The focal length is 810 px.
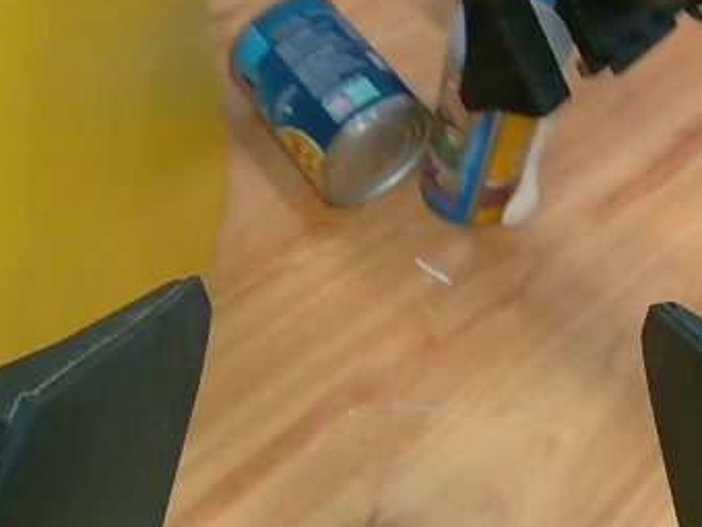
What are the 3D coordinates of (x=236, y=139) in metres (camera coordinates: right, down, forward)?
(-0.076, -0.084, 0.549)

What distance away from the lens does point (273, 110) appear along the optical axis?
1.634 ft

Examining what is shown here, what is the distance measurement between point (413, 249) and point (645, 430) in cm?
17.6

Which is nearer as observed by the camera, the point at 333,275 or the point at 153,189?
the point at 153,189

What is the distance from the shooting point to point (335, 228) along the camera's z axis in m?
0.517

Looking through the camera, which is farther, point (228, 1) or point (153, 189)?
point (228, 1)

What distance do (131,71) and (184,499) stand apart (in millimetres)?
233

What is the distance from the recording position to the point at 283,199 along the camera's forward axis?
0.527 m

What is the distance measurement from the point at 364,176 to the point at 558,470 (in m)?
0.208

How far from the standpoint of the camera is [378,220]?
52.1 centimetres

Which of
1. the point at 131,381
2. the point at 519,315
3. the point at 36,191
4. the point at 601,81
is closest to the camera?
the point at 131,381

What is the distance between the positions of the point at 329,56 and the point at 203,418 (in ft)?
0.717

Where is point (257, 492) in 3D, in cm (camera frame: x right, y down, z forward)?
(-4.8, 11.8, 43.1)

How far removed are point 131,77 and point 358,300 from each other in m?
0.233

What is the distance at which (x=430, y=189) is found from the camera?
51.1cm

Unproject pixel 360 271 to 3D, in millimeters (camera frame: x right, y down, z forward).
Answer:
(6, 5, 501)

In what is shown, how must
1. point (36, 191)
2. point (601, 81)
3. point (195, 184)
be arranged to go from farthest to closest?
point (601, 81) → point (195, 184) → point (36, 191)

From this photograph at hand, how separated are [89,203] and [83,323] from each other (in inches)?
1.56

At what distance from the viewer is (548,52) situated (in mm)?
344

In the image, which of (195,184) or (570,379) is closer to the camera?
(195,184)

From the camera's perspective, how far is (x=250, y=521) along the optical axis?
0.424 meters

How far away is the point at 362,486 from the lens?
435 mm

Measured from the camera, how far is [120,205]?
0.981 ft
